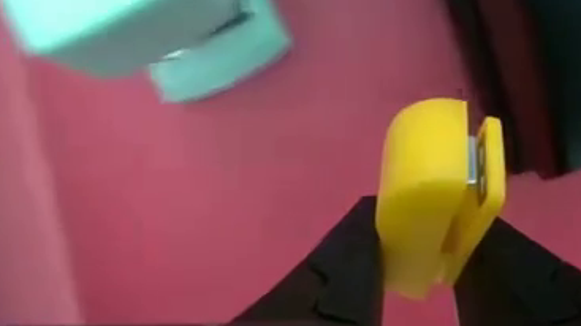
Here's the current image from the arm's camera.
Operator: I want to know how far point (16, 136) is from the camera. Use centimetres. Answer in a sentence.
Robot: Relative to the camera, point (16, 136) sits at a depth of 14.2 cm.
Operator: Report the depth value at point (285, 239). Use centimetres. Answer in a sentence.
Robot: Relative to the camera, point (285, 239) sits at a depth of 13.8 cm.
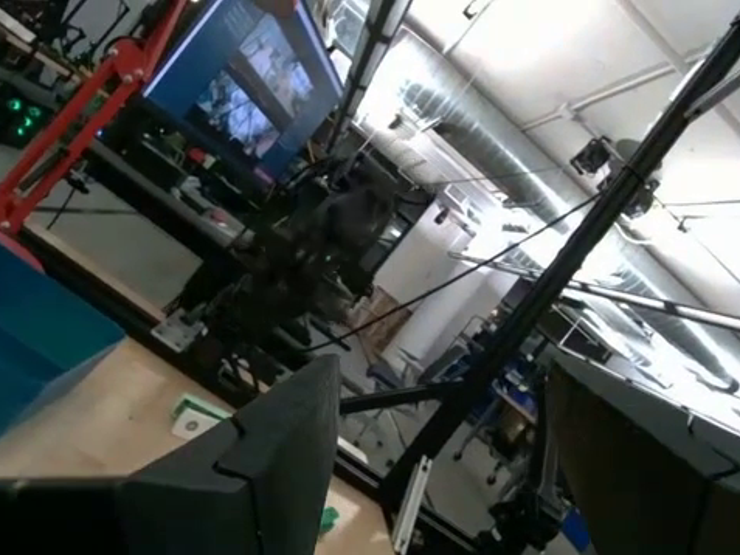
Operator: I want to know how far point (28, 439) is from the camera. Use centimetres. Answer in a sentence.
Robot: Relative to the camera, point (28, 439) sits at a depth of 41.6 cm.
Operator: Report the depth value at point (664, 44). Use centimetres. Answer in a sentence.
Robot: Relative to the camera, point (664, 44) sits at a depth of 269.8 cm.
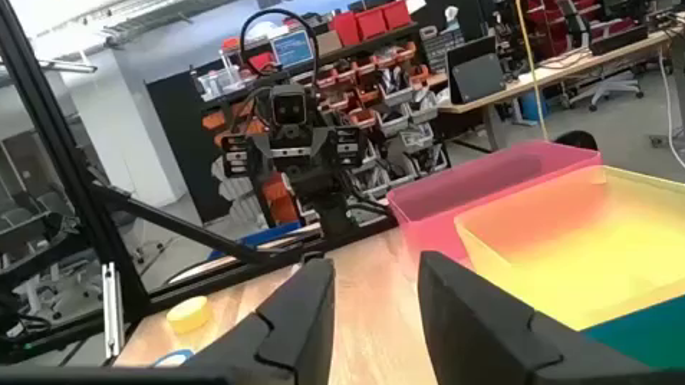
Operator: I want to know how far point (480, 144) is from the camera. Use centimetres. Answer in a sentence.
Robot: Relative to the camera, point (480, 144) sits at a depth of 419.1 cm.
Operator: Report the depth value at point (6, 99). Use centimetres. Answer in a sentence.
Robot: Relative to the camera, point (6, 99) sits at a depth of 452.6 cm.
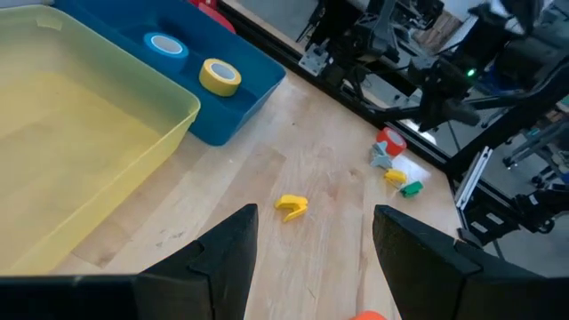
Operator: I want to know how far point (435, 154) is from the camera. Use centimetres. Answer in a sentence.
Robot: Relative to the camera, point (435, 154) sits at a depth of 69.2 cm.
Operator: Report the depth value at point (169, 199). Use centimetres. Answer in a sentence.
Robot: Relative to the camera, point (169, 199) sits at a depth of 29.0 cm.
